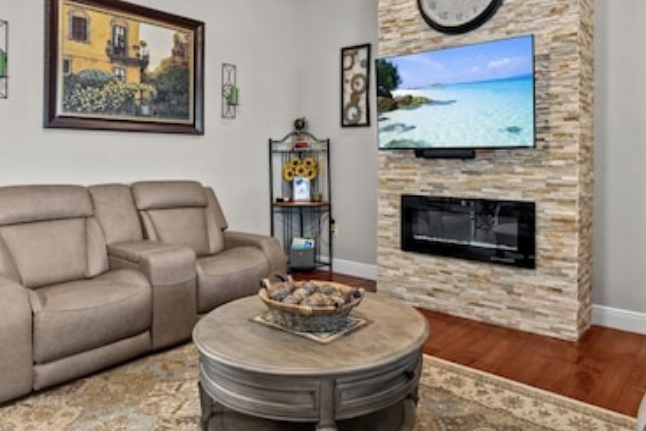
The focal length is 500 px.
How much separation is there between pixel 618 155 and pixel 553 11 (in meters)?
1.08

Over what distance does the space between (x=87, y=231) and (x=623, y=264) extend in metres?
3.59

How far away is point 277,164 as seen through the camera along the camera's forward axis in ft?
16.6

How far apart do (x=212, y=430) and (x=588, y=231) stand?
2.67 metres

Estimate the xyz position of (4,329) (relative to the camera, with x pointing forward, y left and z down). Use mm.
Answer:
(2433, 1453, 507)

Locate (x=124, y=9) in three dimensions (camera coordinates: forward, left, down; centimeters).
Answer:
(368, 149, -156)

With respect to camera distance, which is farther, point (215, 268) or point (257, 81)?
point (257, 81)

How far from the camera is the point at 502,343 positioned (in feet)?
10.5

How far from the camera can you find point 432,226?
12.7ft

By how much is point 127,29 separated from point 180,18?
489mm

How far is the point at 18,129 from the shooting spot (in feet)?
10.8

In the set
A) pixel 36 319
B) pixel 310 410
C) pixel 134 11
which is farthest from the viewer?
pixel 134 11

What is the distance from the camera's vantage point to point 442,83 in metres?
3.60

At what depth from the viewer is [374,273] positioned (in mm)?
4762

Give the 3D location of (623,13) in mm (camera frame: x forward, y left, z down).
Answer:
(3112, -2038, -1370)

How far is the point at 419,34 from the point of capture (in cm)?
376

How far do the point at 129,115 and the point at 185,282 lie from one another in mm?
1496

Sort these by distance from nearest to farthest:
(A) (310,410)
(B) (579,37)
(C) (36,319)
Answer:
(A) (310,410) < (C) (36,319) < (B) (579,37)

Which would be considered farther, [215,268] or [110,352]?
[215,268]

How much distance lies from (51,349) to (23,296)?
0.29m

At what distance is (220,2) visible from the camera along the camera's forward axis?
14.3 ft

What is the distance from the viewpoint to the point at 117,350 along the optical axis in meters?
2.87

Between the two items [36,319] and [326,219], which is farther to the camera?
[326,219]
